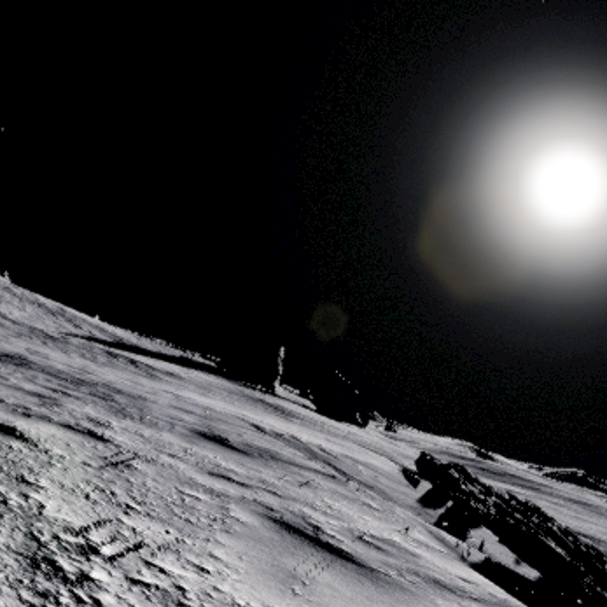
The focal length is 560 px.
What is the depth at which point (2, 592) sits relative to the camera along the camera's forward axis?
153 cm

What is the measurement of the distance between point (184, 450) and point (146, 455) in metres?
1.23

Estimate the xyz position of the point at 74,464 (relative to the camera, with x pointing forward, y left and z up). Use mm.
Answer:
(3494, 1512, -1074)

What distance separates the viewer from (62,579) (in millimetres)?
1766

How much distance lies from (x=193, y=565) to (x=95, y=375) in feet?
45.9

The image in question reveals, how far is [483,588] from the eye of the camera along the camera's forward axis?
416cm

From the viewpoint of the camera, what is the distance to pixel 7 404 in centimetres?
496

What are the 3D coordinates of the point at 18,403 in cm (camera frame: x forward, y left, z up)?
(528, 283, -101)

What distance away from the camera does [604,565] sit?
1442 inches

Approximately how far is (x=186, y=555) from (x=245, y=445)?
5673 millimetres

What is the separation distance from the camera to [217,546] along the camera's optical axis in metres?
2.92

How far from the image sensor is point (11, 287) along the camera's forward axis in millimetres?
51379

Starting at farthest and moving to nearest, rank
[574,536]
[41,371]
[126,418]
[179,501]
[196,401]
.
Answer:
[574,536]
[196,401]
[41,371]
[126,418]
[179,501]

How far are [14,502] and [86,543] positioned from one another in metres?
0.41

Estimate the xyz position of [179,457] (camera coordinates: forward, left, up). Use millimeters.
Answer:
(5218, 1210, -1516)

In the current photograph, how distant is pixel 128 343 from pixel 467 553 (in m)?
44.3

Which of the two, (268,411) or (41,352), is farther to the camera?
(268,411)

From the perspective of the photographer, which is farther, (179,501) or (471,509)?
(471,509)

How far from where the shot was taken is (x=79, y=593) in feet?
5.64

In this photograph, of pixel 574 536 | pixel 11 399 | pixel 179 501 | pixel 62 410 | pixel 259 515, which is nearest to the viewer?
pixel 179 501

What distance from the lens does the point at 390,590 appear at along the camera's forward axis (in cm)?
326

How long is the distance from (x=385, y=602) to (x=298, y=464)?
16.2 feet

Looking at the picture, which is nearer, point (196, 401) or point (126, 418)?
point (126, 418)
